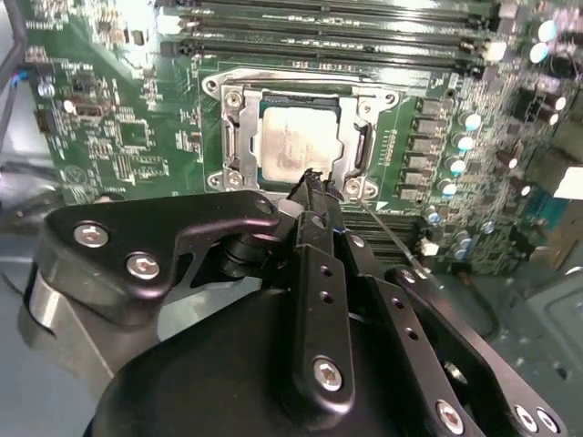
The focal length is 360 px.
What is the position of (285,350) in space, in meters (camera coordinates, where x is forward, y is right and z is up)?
(0.068, -0.001, -0.025)

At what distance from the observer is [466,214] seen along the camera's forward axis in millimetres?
229

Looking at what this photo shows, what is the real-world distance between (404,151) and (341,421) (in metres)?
0.171

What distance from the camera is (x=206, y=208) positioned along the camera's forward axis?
9.6cm

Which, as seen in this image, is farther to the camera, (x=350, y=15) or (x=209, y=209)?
(x=350, y=15)

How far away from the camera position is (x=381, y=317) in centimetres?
8.7

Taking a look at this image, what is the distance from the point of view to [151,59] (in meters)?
0.181

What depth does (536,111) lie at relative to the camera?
18.3 centimetres

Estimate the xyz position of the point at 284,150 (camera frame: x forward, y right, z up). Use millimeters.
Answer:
(199, -3, 36)

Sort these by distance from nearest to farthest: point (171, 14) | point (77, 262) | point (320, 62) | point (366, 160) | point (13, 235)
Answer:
point (77, 262) < point (171, 14) < point (320, 62) < point (366, 160) < point (13, 235)

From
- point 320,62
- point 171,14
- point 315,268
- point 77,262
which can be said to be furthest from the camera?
point 320,62

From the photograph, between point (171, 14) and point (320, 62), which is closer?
point (171, 14)

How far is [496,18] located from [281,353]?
0.172m

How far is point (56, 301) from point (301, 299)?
0.048 m

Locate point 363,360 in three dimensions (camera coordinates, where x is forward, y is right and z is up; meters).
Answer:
(0.078, 0.016, -0.031)

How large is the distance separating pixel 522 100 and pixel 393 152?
0.070 metres

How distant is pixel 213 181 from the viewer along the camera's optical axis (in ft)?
0.714

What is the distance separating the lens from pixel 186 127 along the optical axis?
0.654 ft

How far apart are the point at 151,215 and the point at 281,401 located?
4.9cm

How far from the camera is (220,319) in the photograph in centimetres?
7.2

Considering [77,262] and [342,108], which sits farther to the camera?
[342,108]

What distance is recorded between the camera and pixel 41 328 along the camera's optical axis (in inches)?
2.87

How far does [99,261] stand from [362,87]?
160 millimetres
